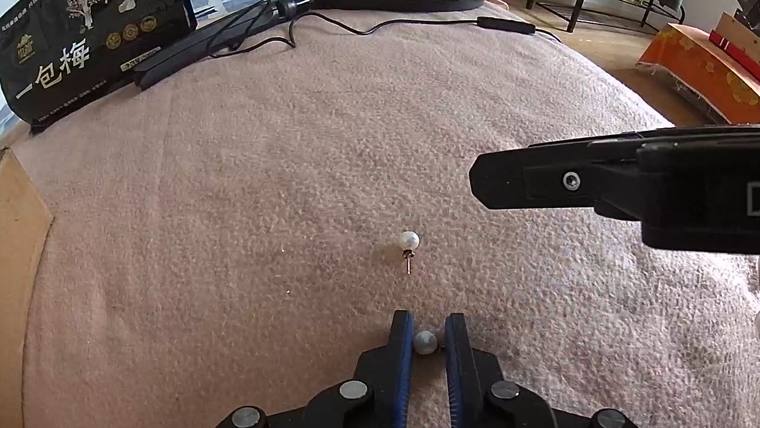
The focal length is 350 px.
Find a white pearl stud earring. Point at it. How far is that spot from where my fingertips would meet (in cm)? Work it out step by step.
Where the fingertips would meet: pixel (425, 325), depth: about 13.1 cm
White pearl stud earring: pixel (410, 241), depth: about 14.3 cm
Ahead = object depth - fingertip depth = 14.3 - 13.1 = 1.2 cm
Right of the fingertips: about -0.6 cm
Down from the fingertips: about -3.2 cm
Distance = sqrt(ahead^2 + right^2 + down^2) = sqrt(1.2^2 + (-0.6)^2 + (-3.2)^2) = 3.5 cm
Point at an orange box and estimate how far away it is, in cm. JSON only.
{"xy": [683, 49], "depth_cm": 98.4}
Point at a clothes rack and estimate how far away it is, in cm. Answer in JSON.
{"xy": [654, 6], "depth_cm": 163.4}
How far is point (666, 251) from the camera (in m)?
0.163
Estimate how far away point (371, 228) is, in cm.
15.0
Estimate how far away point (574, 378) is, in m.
0.118
